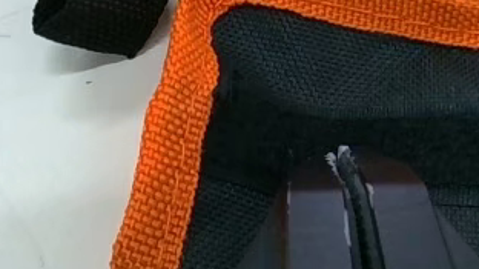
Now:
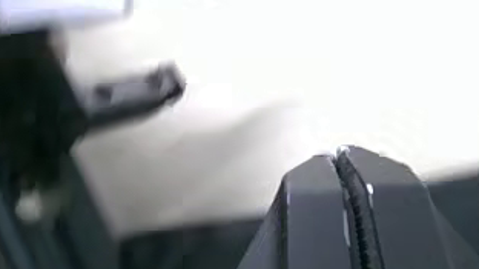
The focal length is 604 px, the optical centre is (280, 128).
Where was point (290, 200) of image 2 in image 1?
on the gripper
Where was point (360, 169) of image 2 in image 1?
on the gripper
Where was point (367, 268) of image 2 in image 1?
on the gripper
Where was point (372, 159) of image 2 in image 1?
on the gripper
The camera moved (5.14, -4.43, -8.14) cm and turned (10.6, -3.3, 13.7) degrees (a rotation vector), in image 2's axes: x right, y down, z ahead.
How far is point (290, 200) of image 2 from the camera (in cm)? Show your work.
Match in image 1: it moves with the camera, so can't triangulate
Depth by eye: about 7.5 cm
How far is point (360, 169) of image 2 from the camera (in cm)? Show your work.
Match in image 1: it moves with the camera, so can't triangulate
Depth by eye: about 8.3 cm
